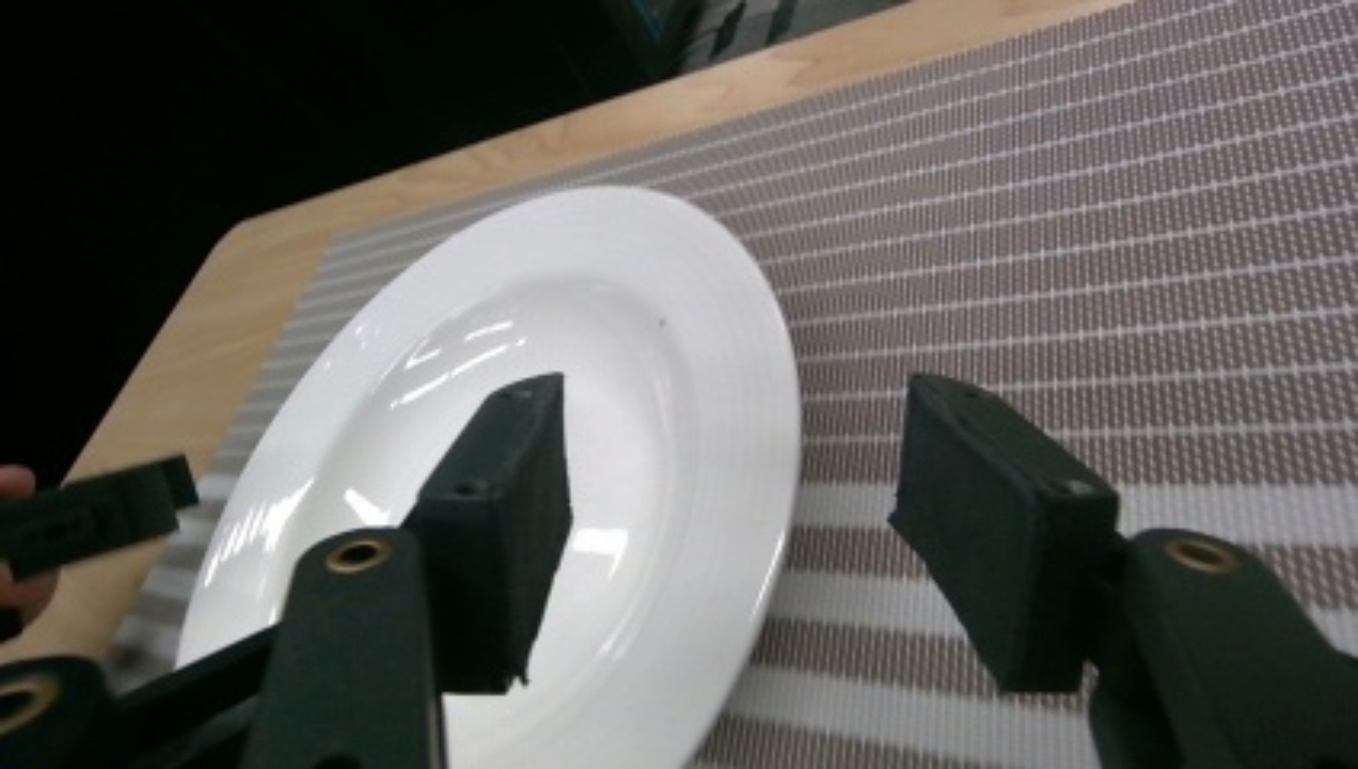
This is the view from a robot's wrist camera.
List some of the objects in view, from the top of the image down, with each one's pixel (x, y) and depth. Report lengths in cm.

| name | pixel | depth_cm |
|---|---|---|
| striped woven placemat | [1135, 225] | 16.9 |
| white plate | [670, 344] | 19.0 |

